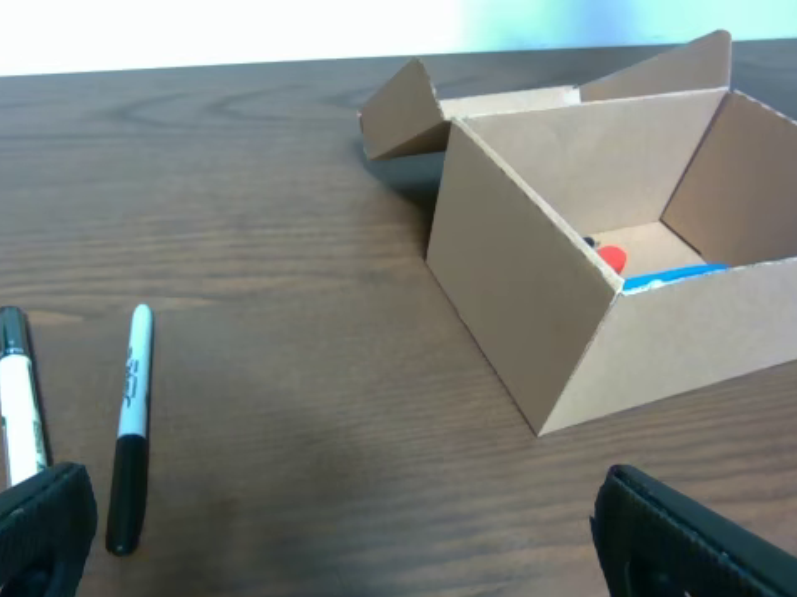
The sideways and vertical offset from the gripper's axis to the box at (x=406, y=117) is 4.0 centimetres right and 2.8 centimetres up.
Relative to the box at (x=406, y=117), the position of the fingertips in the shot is lower.
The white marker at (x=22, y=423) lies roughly 20.1 centimetres from the fingertips.
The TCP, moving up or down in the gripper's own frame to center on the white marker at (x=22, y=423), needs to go 8.1 centimetres down.
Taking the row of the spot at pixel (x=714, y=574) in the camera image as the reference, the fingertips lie above it.
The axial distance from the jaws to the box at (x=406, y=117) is 27.0 centimetres.
